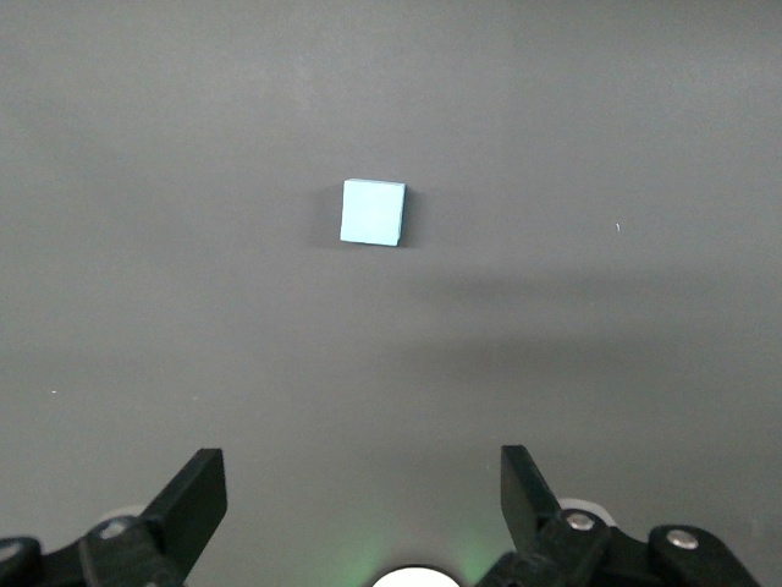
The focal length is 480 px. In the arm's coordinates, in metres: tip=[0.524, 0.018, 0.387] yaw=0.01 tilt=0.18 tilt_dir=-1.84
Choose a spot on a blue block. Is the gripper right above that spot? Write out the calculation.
Blue block: at (373, 204)
Spot straight below the gripper: (402, 264)
Error right in the picture ≈ -0.026 m
Error up in the picture ≈ 0.073 m
Picture right, in the arm's axes = (cos(yaw), sin(yaw)) = (cos(0.01), sin(0.01)) = (1.000, 0.010)
Picture up, in the arm's axes = (-sin(yaw), cos(yaw)) = (-0.010, 1.000)
Move = error right × picture right + error up × picture up = -0.026 × (1.000, 0.010) + 0.073 × (-0.010, 1.000) = (-0.027, 0.073) m
New position = tip + move = (0.524, 0.018) + (-0.027, 0.073) = (0.497, 0.091) m
Distance to move = √((-0.027)² + 0.073²) = 0.078 m
Lined up (within 0.02 m)? 0.078 ≥ 0.02, so no
